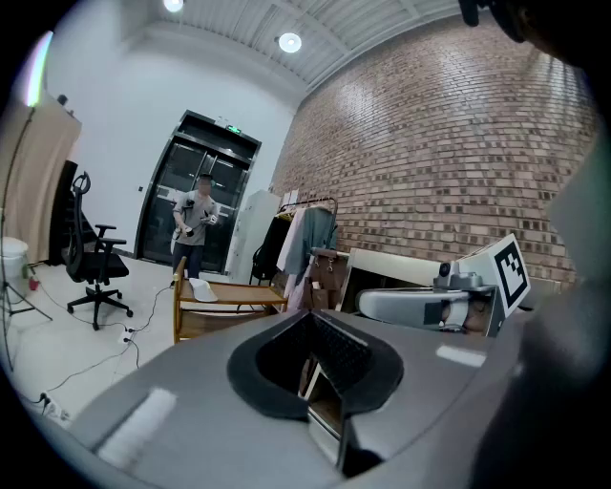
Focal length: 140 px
<question>Along the viewing direction, how far away is the cart at pixel column 242, row 296 (m)?</question>
<answer>0.83</answer>
<question>What's the camera depth reading for the slipper at pixel column 202, row 290 (m)?</question>
<answer>0.65</answer>
<question>Checking: how far is the spot at pixel column 218, row 118 from my camera right now (m)?</question>
<answer>2.31</answer>
<question>Which is farther away in this picture, the spot at pixel column 393, row 134 or the spot at pixel column 196, row 146?</question>
<answer>spot at pixel column 196, row 146</answer>
<question>Please tell me the depth of the spot at pixel column 187, row 150 as seen from the camera. Give it in m.</question>
<answer>2.25</answer>
<question>The spot at pixel column 304, row 172 vs the spot at pixel column 368, row 208: is the first one farther from the camera? Return a boolean.</question>
<answer>true</answer>
